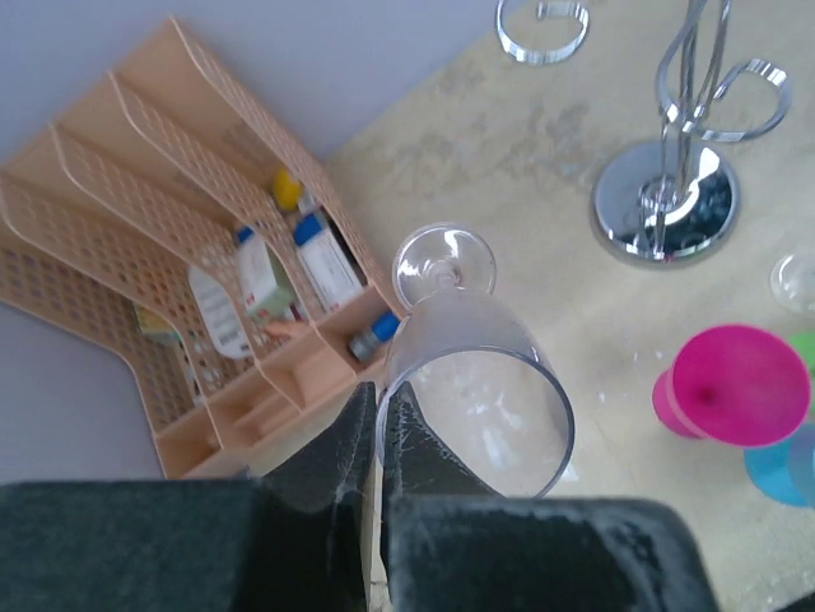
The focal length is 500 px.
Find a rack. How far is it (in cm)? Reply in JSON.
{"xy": [131, 191], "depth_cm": 54.0}
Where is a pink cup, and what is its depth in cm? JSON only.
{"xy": [734, 388], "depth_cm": 40.9}
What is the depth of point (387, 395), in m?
0.129
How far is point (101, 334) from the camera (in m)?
0.598
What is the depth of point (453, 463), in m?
0.087
